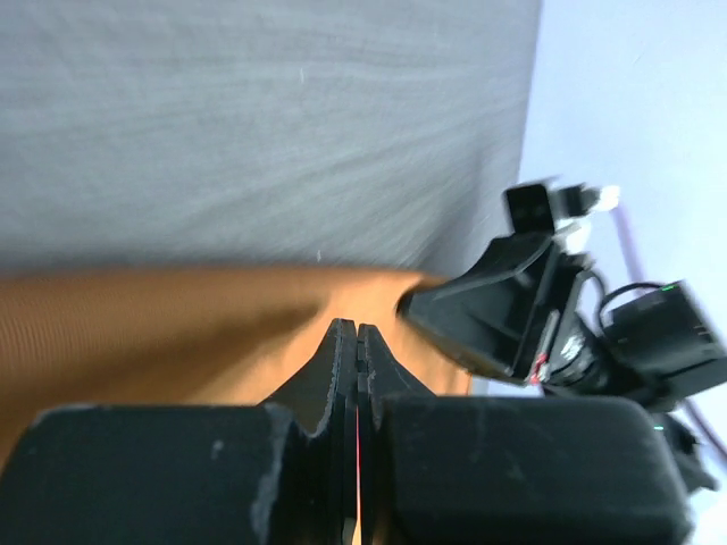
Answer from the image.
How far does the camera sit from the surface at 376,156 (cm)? Roughly 20.1 centimeters from the viewpoint.
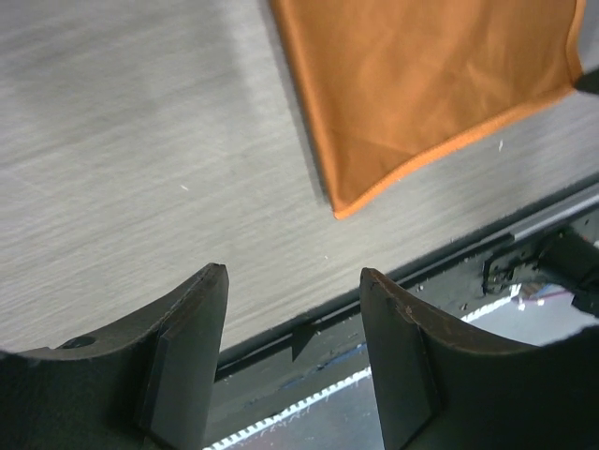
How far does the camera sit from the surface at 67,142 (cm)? Roughly 20.8 centimeters from the viewpoint.
